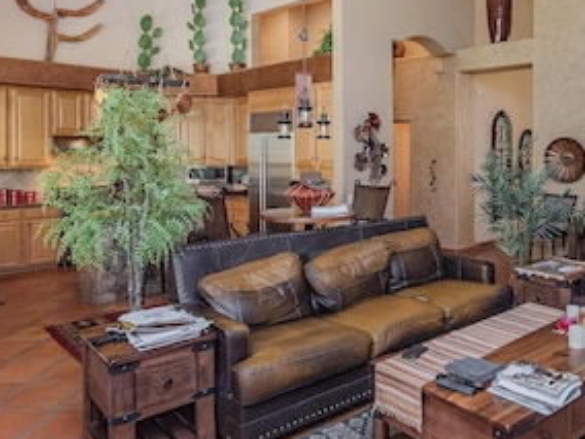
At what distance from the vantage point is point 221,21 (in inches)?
339

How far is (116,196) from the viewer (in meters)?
3.14

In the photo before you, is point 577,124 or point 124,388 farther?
point 577,124

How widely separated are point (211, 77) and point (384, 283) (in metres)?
5.35

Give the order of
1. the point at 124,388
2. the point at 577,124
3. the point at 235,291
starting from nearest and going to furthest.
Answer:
1. the point at 124,388
2. the point at 235,291
3. the point at 577,124

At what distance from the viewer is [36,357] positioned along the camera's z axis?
185 inches

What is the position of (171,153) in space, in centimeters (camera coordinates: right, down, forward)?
(-60, -36, 313)

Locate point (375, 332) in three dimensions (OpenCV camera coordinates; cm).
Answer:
(50, 64, 329)

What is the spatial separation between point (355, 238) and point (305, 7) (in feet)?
16.2

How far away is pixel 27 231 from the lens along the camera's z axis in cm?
762

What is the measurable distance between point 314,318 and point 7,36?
21.4 ft

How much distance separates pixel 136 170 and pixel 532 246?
4124 millimetres

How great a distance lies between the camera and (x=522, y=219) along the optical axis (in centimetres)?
496

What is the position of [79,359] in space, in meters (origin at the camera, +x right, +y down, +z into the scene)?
(-1.43, 0.96, 4.59)

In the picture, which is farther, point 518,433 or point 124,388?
point 124,388

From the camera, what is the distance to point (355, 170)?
624cm

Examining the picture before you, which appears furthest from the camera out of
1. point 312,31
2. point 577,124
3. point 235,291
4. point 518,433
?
point 312,31

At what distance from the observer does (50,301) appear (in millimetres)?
6313

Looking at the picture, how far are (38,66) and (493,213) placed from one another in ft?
18.7

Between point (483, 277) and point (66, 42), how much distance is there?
6.81 metres

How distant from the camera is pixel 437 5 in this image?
6.65 metres

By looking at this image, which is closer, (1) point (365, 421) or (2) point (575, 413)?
(2) point (575, 413)

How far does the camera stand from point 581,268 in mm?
3835
